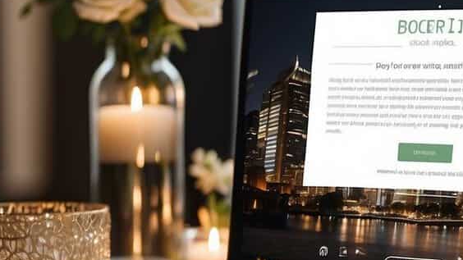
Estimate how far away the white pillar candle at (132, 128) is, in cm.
134.9
